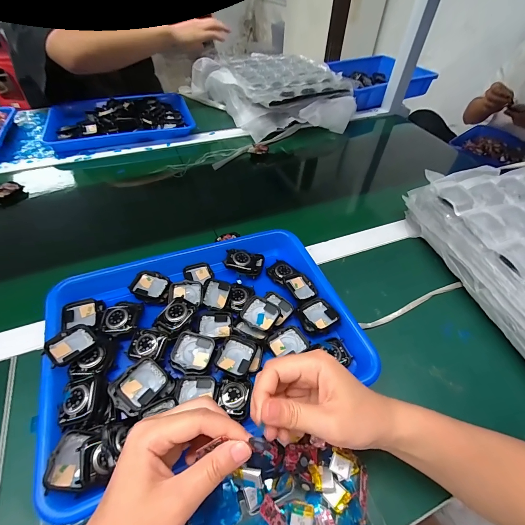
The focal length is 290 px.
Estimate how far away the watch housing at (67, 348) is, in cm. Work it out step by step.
Endpoints: (49, 358), (92, 330)
True span ≈ 5.3 cm
Apparent span = √((92 − 49)² + (358 − 330)²) = 51 px
Distance from the camera = focal length × true span ÷ apparent span = 290 × 5.3 ÷ 51 = 30.1 cm
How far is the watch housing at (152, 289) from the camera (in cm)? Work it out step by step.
Endpoints: (129, 286), (169, 286)
True span ≈ 5.2 cm
Apparent span = 169 − 129 = 40 px
Distance from the camera = focal length × true span ÷ apparent span = 290 × 5.2 ÷ 40 = 37.7 cm
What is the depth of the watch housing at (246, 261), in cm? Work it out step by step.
Endpoints: (225, 258), (262, 268)
True span ≈ 5.4 cm
Apparent span = √((262 − 225)² + (268 − 258)²) = 38 px
Distance from the camera = focal length × true span ÷ apparent span = 290 × 5.4 ÷ 38 = 41.2 cm
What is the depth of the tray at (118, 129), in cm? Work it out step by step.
Endpoints: (43, 136), (190, 112)
True span ≈ 36.1 cm
Apparent span = √((190 − 43)² + (136 − 112)²) = 149 px
Distance from the camera = focal length × true span ÷ apparent span = 290 × 36.1 ÷ 149 = 70.3 cm
